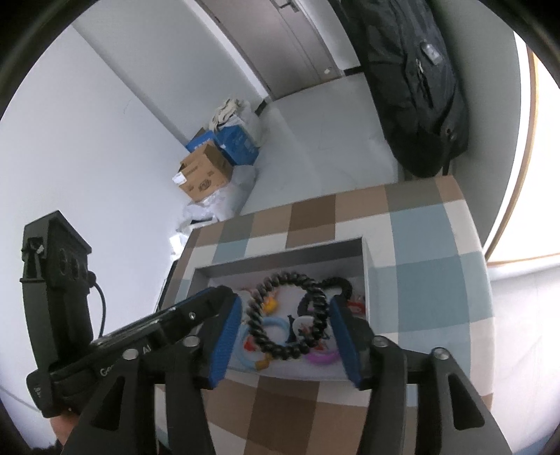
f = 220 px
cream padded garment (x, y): No cream padded garment in this image
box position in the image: (365,258)
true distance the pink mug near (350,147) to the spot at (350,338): No pink mug visible
